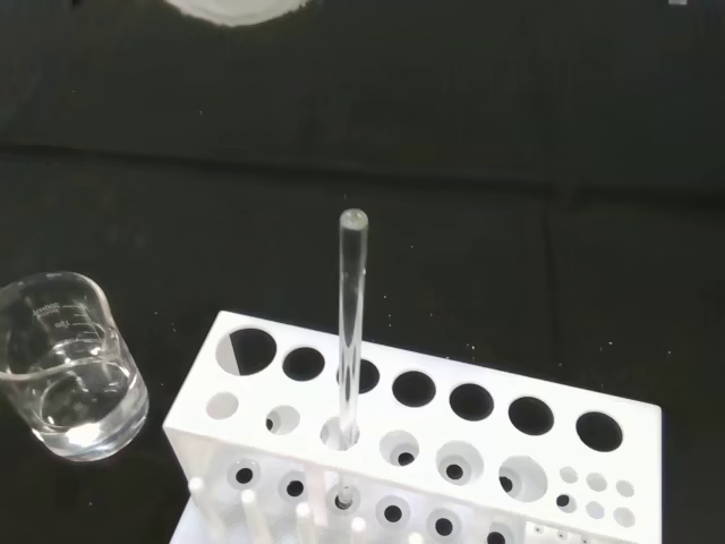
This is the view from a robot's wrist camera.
Prompt: How far away does the spot at [352, 329] sit from the point where this was shot? [cm] Number only.
Response: 23.0

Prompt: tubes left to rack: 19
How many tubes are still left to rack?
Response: 19 tubes

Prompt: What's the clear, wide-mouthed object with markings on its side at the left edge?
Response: It's a glass beaker with some clear liquid in it.

Prompt: Along the viewing direction, how far away is pixel [151, 194]? [cm] Number only.
Response: 54.6

Prompt: Is pixel [32, 417] less than 50cm out from the lens? (Y/N)
Response: Y.

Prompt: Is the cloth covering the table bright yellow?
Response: No, it's black.

Prompt: Camera-to-rack at [453, 423] range? [cm] Number only.
Response: 32.6

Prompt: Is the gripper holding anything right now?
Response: nothing visible

